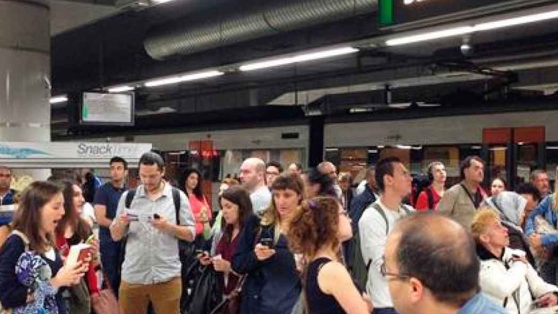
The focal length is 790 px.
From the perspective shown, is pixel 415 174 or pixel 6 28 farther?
pixel 415 174

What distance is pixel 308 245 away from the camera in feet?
11.1

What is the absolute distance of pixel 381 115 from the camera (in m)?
12.8

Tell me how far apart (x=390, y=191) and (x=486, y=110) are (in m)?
6.95

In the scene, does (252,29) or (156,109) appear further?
(156,109)

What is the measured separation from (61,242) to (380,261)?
1.67 meters

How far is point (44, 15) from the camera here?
9.86 meters

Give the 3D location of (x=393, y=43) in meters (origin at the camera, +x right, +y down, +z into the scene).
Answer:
(1.21, -1.20, 8.32)

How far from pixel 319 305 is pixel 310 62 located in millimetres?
15707

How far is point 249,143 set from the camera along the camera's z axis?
15.5 metres

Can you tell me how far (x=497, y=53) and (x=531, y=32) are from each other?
101 inches

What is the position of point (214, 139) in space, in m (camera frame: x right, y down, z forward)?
(-1.33, -0.37, 16.60)

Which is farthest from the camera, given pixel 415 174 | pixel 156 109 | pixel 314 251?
pixel 156 109

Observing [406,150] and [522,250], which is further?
[406,150]

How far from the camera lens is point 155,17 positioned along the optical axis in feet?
45.4

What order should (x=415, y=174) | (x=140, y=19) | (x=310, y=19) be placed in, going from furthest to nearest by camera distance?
(x=140, y=19) > (x=415, y=174) > (x=310, y=19)

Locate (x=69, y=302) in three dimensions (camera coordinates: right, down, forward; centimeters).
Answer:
(-102, 71, 391)

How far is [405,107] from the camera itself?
12626 mm

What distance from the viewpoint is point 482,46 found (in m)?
12.3

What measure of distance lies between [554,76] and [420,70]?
265 cm

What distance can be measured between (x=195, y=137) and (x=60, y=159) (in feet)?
26.6

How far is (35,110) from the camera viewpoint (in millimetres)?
9812

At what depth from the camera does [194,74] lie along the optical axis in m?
11.9
